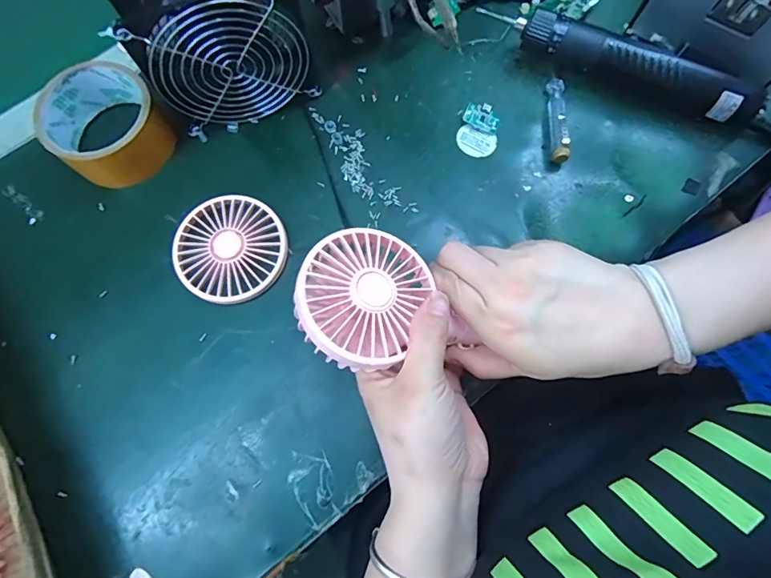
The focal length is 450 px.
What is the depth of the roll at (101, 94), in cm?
36.8
